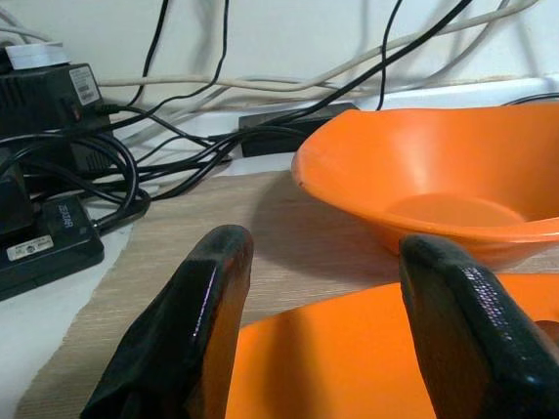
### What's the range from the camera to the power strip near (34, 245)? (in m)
0.249m.

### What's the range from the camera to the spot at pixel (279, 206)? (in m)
0.299m.

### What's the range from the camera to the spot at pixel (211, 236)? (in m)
0.095m.

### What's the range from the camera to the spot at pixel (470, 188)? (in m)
0.274m.

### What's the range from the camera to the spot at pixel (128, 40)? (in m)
0.432m.

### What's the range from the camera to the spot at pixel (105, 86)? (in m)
0.445m.

